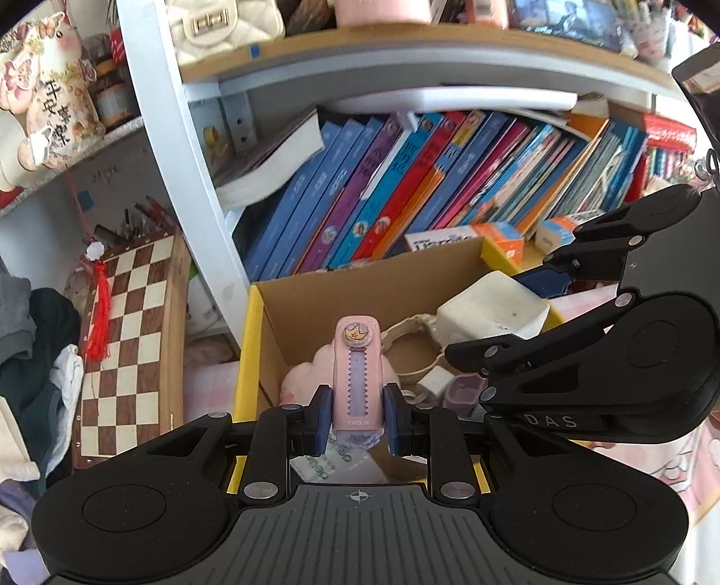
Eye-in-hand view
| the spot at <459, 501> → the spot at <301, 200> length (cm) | 38 |
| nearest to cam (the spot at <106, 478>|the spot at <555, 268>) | spot at <106, 478> |
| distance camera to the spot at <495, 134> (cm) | 35 |
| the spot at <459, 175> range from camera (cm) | 38 |
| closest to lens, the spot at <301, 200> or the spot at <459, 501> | spot at <459, 501> |
